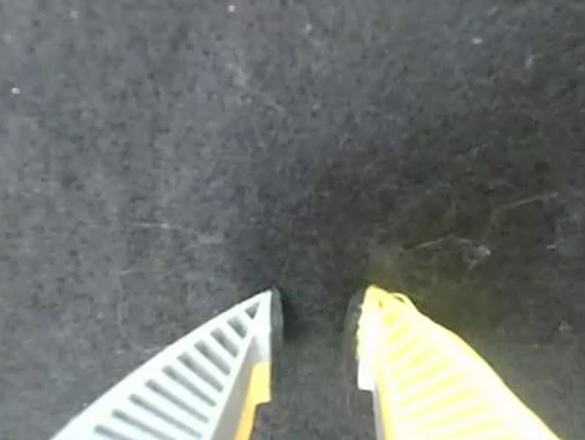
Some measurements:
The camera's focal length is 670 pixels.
How much distance separates the camera from the spot at pixel (77, 146) in cm? Number only. Answer: 13
is the spot at pixel (584, 199) further away than 30 cm from cam Answer: no
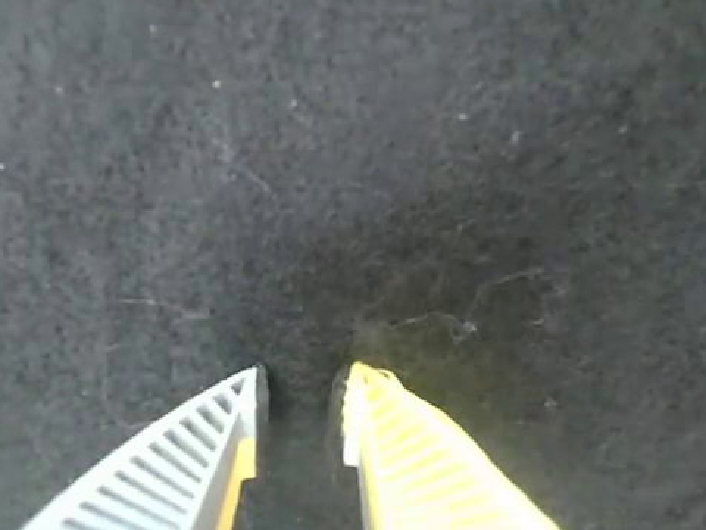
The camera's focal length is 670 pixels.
How much distance separates the camera from the spot at pixel (514, 451) in cm? Number only. Answer: 15
is the spot at pixel (484, 502) further away than 5 cm from cam Answer: yes
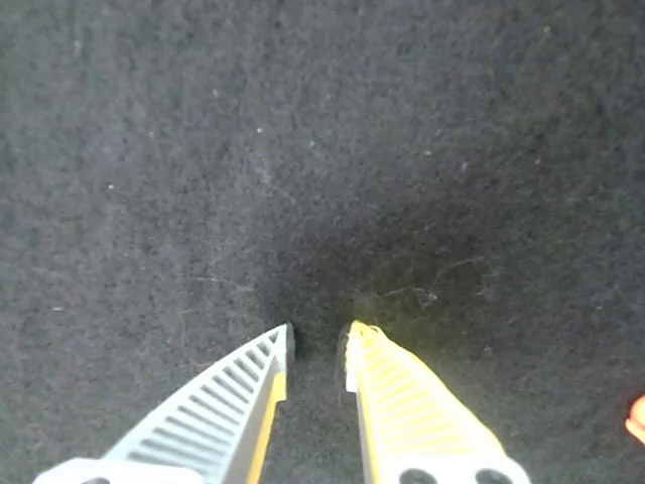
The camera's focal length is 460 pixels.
How much distance separates the camera from the spot at pixel (331, 301) in cm? Number only. Answer: 13
is the spot at pixel (604, 352) further away than 27 cm from cam Answer: no
